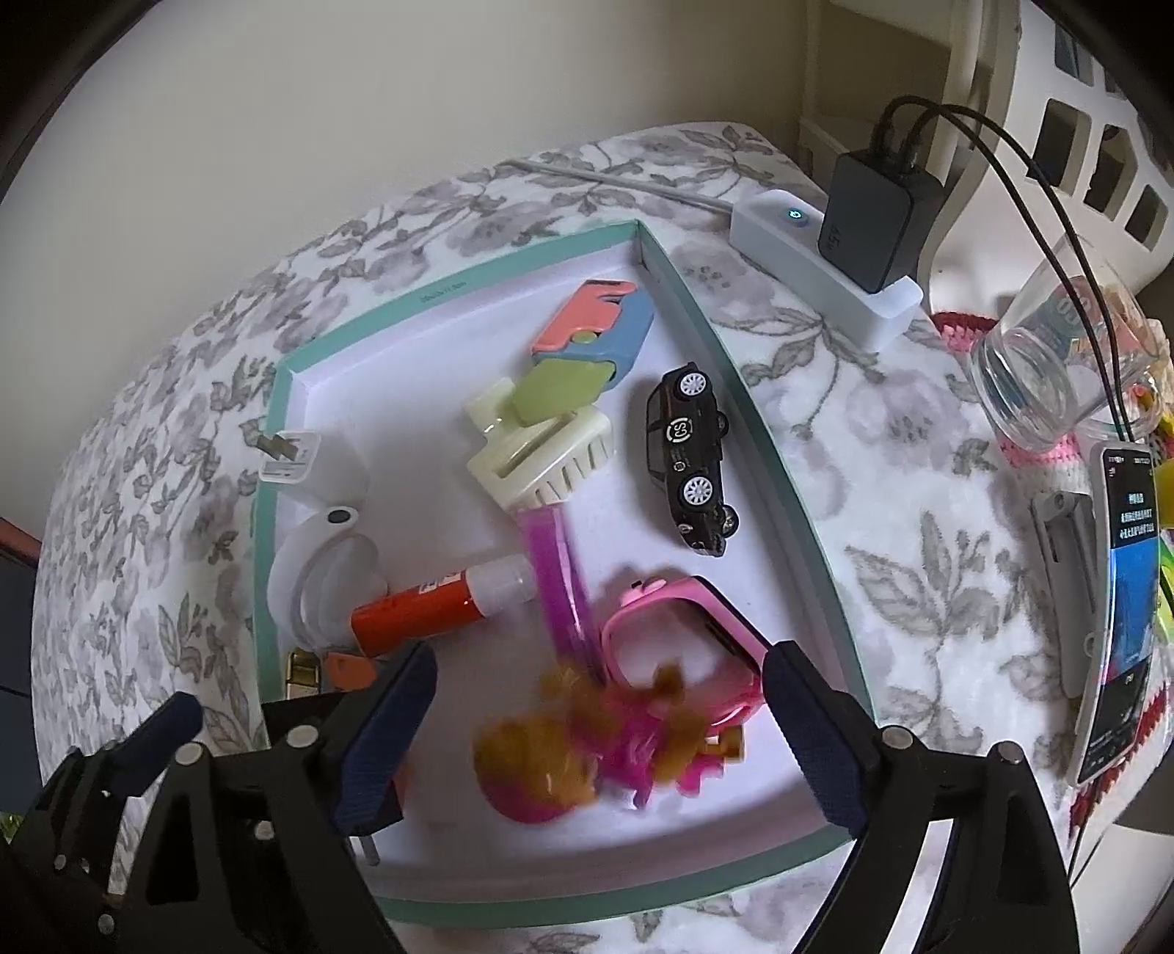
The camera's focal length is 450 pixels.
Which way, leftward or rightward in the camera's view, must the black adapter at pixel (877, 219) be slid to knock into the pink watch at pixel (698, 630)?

Leftward.

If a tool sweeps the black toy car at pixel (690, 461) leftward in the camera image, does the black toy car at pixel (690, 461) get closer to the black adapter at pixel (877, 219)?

No.

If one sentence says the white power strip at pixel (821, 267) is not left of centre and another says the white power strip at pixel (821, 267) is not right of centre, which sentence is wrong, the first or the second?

The second.

